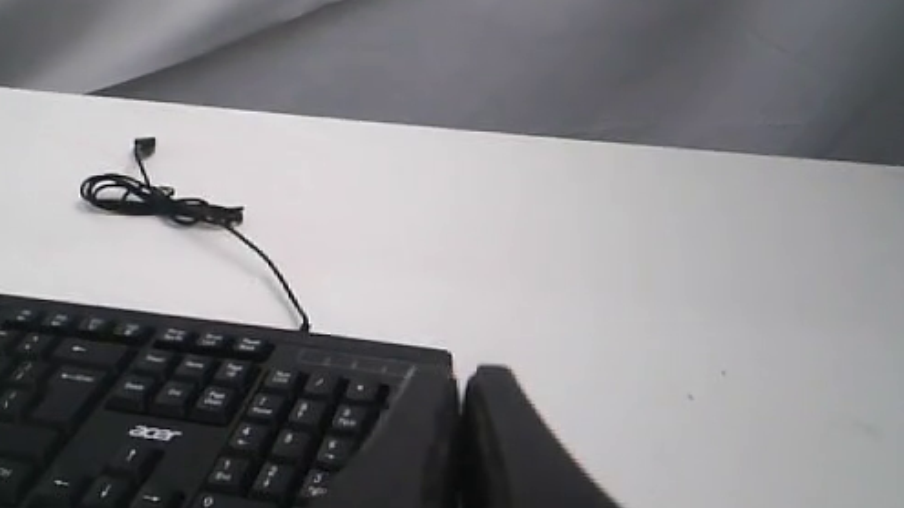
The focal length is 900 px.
The remaining forward travel before the fingers are even with the keyboard at [132, 444] is twenty-two centimetres.
To be in line with the keyboard at [132, 444], the fingertips should slide thirteen centimetres left.
